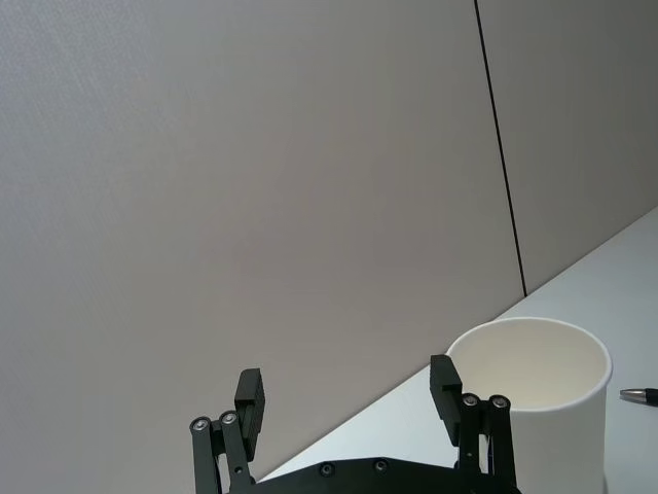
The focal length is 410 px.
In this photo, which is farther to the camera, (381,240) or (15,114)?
(381,240)

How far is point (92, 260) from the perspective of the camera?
0.274 metres

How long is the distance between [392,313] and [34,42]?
0.353 m

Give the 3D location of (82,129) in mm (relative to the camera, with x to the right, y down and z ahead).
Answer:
(-162, -73, 262)

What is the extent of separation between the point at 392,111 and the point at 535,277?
0.989ft

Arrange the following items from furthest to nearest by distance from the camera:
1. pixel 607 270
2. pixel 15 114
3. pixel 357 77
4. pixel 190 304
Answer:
1. pixel 607 270
2. pixel 357 77
3. pixel 190 304
4. pixel 15 114

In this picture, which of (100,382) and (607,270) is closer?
(100,382)

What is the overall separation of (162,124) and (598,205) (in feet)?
1.884

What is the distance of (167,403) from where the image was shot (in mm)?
311

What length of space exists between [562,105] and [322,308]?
1.292ft

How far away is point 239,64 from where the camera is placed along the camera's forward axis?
1.001ft

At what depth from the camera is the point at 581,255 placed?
564 millimetres

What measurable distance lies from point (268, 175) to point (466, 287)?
266 mm

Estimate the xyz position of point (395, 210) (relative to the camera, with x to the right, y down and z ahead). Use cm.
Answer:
(6.3, -3.0, 39.7)

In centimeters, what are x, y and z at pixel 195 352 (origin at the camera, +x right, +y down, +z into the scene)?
(-10.6, 8.8, 31.7)

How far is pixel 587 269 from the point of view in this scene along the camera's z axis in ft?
1.714

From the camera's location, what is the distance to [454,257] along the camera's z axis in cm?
44.6

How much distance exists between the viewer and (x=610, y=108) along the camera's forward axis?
0.545m

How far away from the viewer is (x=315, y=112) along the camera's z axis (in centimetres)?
34.1

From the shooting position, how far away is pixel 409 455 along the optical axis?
1.102ft

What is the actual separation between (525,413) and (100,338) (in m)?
0.274

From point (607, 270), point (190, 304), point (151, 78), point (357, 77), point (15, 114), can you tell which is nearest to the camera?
point (15, 114)

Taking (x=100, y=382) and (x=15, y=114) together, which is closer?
(x=15, y=114)
